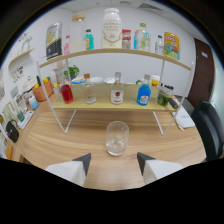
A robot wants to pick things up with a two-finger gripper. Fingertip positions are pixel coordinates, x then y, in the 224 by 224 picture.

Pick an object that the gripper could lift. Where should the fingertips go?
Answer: [[103, 134], [131, 135]]

